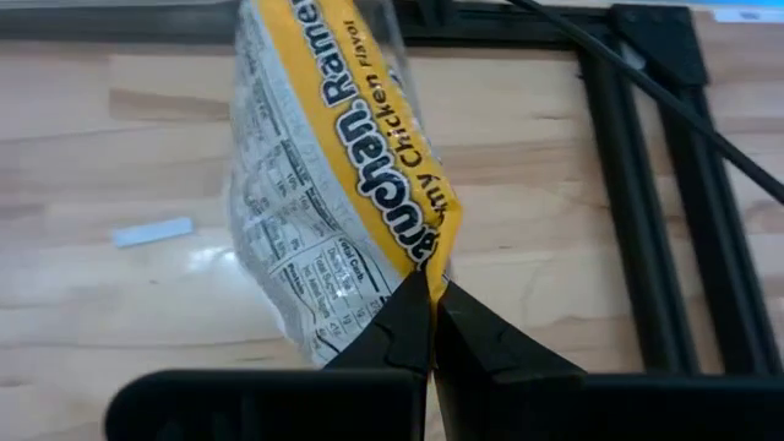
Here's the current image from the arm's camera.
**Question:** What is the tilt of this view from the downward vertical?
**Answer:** Roughly 15 degrees.

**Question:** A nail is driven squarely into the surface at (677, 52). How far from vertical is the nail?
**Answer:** Roughly 1 degree.

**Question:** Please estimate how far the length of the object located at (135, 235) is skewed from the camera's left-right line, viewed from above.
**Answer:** Roughly 13 degrees.

